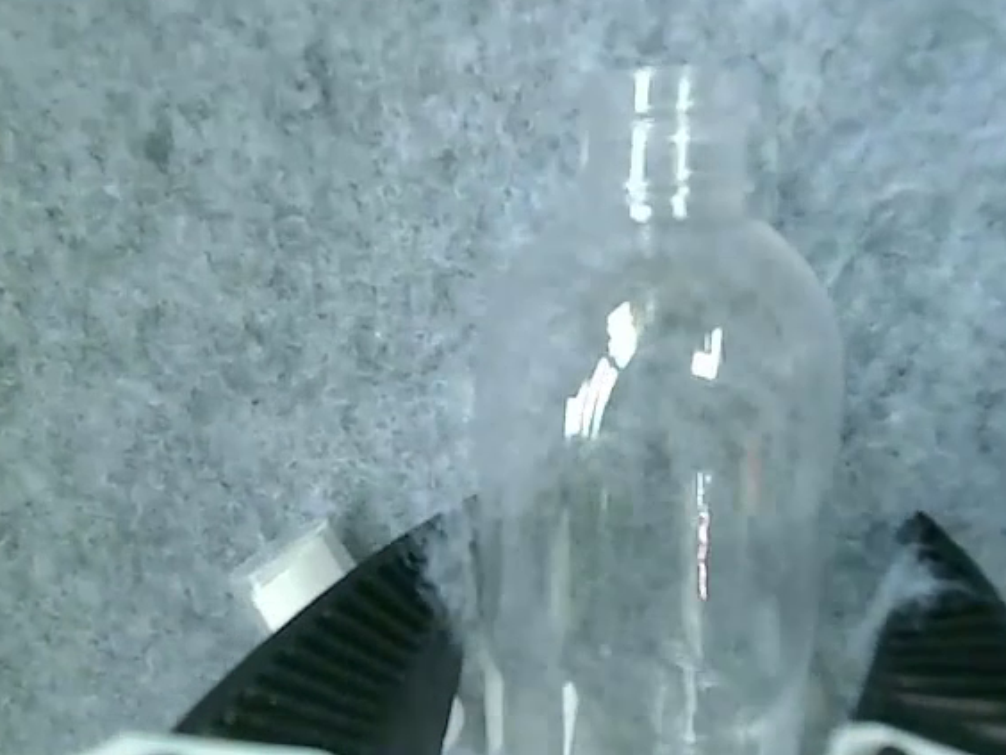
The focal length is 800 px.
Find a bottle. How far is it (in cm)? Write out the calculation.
Position in the image: (659, 382)
Edge pixels: (477, 448), (835, 448)
Span in pixels = 835 - 477 = 358 px
Actual span ≈ 5.1 cm
Depth = focal length * actual span / span in pixels = 800 * 5.1 / 358 = 11.4 cm
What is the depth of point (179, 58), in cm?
11.2
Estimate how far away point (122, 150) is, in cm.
11.8
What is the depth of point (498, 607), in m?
0.124
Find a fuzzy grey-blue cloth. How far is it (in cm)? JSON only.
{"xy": [239, 191], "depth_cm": 11.7}
